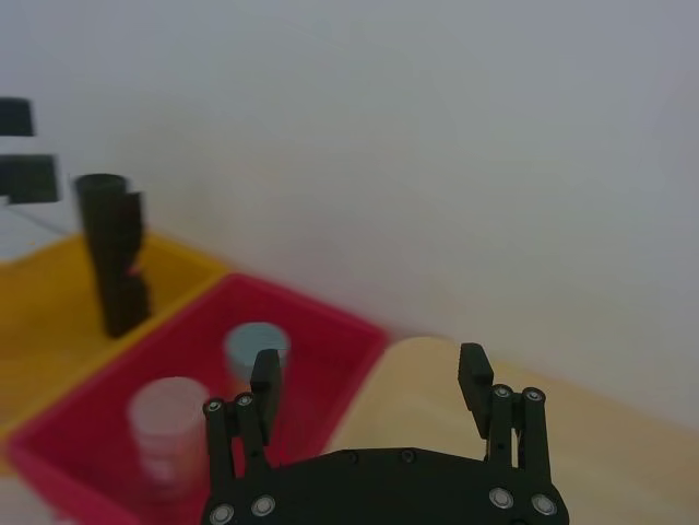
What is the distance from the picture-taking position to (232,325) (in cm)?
46.6

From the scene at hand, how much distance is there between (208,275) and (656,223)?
40.8cm

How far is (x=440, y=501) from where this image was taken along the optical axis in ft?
0.327

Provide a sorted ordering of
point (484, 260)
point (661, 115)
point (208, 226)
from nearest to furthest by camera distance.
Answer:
point (661, 115) → point (484, 260) → point (208, 226)

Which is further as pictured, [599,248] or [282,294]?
[282,294]

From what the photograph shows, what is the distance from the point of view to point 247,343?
355mm

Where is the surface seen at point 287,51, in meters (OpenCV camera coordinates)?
(-0.053, -0.176, 0.357)

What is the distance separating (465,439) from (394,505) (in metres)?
0.340

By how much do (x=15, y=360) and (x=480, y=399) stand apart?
44.4 centimetres

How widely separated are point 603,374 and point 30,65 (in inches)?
26.10

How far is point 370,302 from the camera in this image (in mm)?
441

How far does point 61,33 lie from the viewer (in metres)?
0.443

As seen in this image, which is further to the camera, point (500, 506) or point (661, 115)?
point (661, 115)

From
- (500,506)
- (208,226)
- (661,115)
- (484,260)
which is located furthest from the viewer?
(208,226)

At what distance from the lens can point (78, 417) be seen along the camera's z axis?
0.325 m

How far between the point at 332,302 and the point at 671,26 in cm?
34.6

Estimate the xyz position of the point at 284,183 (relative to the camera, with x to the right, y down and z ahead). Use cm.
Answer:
(-6.6, -7.8, 42.1)

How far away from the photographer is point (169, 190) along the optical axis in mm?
487

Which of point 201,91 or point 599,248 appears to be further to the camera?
point 201,91

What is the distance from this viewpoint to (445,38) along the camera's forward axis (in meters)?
0.295

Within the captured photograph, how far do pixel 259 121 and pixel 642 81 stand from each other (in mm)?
301

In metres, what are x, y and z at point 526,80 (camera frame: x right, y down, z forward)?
(0.117, -0.121, 0.283)

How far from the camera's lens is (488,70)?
29.1cm
